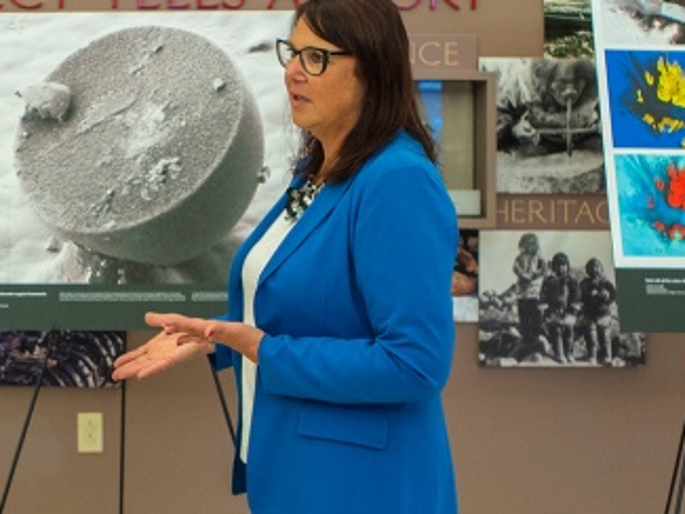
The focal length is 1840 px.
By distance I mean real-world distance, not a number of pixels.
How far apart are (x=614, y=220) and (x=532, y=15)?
1.00 m

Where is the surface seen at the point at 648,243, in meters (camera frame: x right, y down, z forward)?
(0.69, -0.03, 4.33)

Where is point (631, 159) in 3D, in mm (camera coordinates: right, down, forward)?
(659, -226, 4365)

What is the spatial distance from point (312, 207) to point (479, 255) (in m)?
2.35

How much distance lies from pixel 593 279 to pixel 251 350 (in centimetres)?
251

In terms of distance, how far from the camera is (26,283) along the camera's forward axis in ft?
14.8

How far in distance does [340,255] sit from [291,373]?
19 centimetres

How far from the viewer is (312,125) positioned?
2.87 metres

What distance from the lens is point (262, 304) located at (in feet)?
9.35

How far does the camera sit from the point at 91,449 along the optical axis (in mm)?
5074

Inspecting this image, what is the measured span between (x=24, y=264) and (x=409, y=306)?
6.88 ft

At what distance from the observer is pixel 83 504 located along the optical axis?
201 inches

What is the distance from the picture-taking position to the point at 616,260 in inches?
169

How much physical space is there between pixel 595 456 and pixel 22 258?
1749mm

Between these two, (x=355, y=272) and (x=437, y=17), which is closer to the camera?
(x=355, y=272)

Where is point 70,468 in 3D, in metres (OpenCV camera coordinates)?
(-0.75, 0.59, 5.08)

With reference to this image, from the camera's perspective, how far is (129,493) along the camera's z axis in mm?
5096

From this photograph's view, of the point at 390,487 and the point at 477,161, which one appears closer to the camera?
the point at 390,487

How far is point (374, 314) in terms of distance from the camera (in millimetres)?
2666

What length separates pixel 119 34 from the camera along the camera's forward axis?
4584mm

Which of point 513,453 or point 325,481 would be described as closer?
point 325,481
